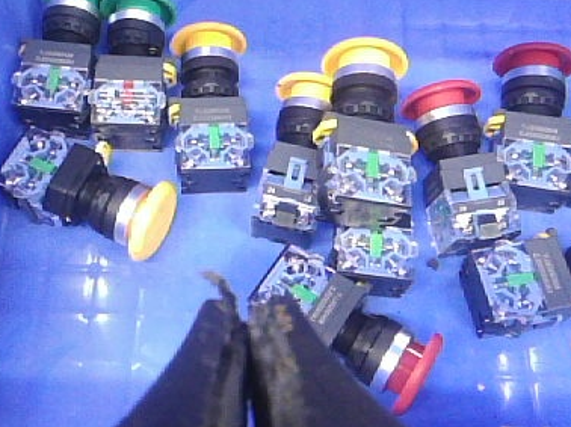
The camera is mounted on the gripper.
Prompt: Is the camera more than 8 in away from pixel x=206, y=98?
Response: Yes.

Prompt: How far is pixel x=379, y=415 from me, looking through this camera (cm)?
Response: 8.0 cm.

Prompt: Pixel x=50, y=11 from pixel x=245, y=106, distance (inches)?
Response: 4.3 in.

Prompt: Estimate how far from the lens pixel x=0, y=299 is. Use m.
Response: 0.336 m.

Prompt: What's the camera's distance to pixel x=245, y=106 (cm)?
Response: 34.8 cm.

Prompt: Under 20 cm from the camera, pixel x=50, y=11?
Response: No.

